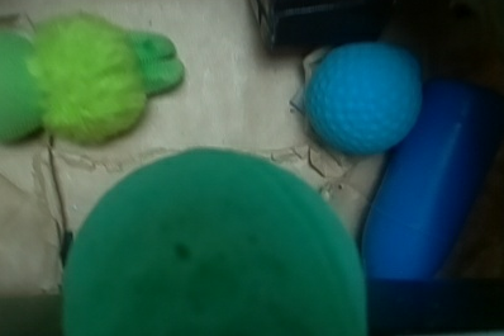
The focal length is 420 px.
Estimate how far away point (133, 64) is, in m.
0.14
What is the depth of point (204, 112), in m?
0.17
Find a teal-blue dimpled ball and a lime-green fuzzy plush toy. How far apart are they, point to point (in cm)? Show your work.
Teal-blue dimpled ball: at (365, 88), depth ≈ 14.4 cm
Lime-green fuzzy plush toy: at (81, 79), depth ≈ 13.6 cm
Gap in the image plane ≈ 9.6 cm
Depth gap = 14.4 - 13.6 = 0.8 cm
Total distance = √(gap in the image plane² + depth gap²) = √(9.6² + 0.8²) = 9.6 cm
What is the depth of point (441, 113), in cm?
15.0
